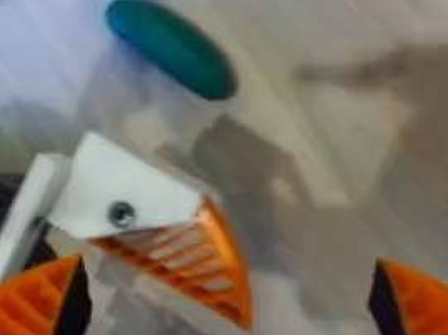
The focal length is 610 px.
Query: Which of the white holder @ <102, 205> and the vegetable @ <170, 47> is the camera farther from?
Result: The vegetable
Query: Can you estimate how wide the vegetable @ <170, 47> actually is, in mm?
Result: 33 mm
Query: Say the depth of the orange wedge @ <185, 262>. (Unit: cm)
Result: 25.4 cm
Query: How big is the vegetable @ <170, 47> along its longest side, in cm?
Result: 9.1 cm
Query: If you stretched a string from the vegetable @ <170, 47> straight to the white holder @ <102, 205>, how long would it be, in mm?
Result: 158 mm
